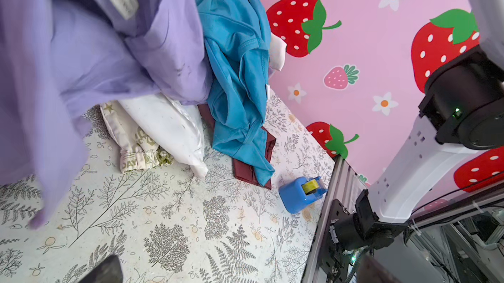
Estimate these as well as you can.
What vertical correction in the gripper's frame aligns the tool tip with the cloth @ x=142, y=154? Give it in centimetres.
Down by 9.9cm

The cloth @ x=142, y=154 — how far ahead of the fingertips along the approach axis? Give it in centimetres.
23.2cm

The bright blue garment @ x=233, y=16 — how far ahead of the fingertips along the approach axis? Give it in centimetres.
34.0cm

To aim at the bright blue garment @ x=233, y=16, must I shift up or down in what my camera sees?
Up

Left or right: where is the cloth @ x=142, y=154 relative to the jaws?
Left

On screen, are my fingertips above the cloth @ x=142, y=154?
No

